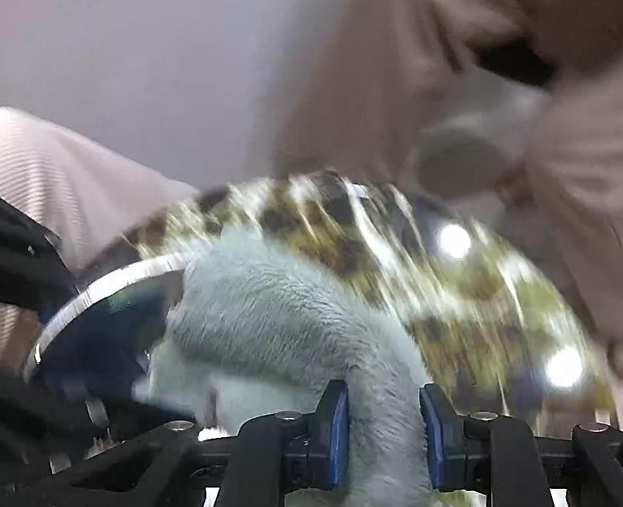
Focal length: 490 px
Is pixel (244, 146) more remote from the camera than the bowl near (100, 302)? Yes.
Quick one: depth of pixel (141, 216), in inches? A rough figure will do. About 23 inches.
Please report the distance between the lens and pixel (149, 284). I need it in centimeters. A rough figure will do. About 17 centimeters.
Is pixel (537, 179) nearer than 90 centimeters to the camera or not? Yes.
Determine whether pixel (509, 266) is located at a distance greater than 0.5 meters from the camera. No.
